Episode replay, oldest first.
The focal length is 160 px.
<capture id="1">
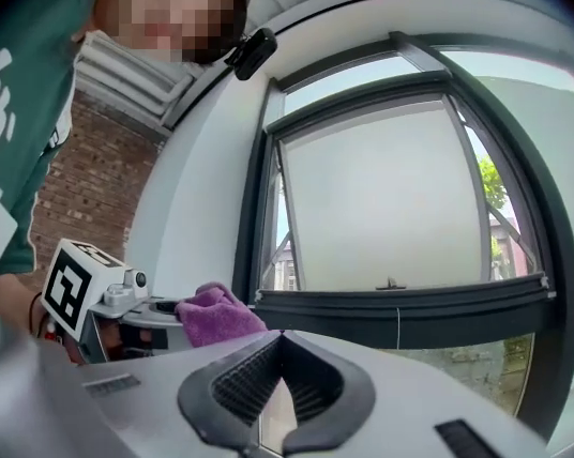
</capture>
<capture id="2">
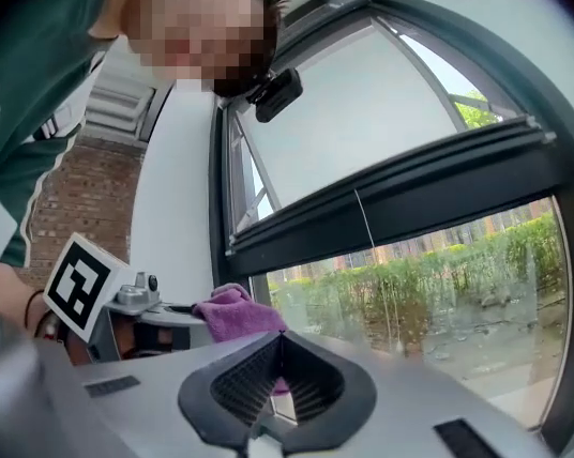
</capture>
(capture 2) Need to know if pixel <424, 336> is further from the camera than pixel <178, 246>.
No
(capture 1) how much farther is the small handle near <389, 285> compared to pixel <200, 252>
7.5 centimetres
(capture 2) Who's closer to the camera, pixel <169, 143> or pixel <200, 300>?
Pixel <200, 300>
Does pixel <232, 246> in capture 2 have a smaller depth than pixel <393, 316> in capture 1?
No
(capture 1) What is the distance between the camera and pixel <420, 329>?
23.3 centimetres
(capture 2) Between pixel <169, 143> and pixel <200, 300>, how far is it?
56.0 centimetres
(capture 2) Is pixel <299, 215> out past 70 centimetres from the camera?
No
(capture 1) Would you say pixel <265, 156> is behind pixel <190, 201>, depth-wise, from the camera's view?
Yes
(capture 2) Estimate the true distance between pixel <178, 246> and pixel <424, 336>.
68.1 centimetres
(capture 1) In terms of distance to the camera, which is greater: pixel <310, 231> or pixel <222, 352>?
Pixel <310, 231>
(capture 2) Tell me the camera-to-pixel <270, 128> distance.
73.6 centimetres
